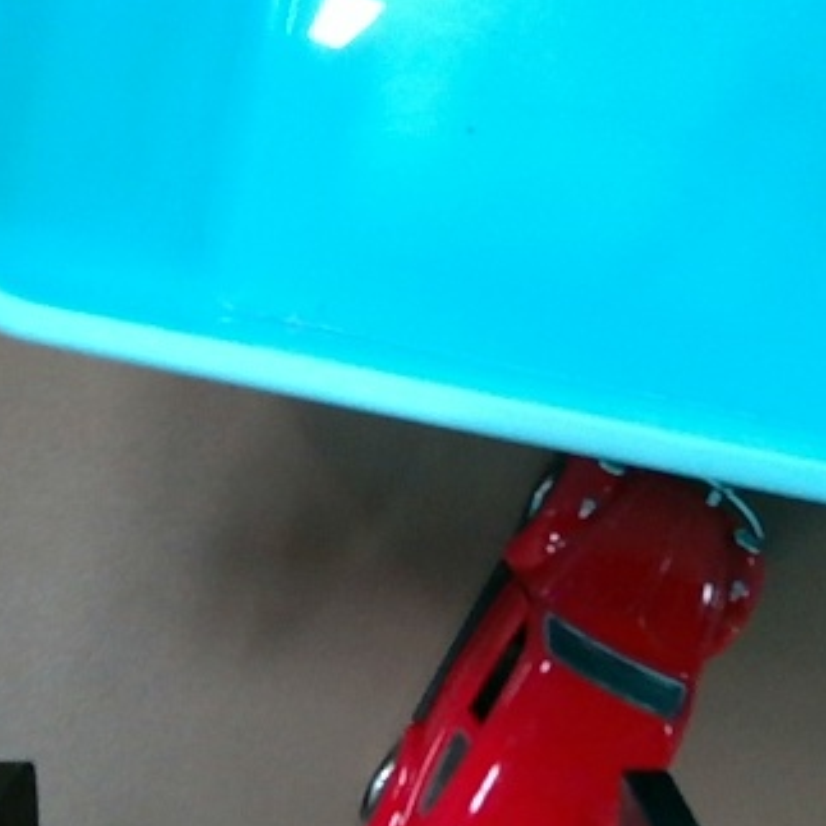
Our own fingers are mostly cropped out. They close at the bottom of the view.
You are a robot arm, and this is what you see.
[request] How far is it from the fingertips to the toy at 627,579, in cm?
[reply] 7.0 cm.
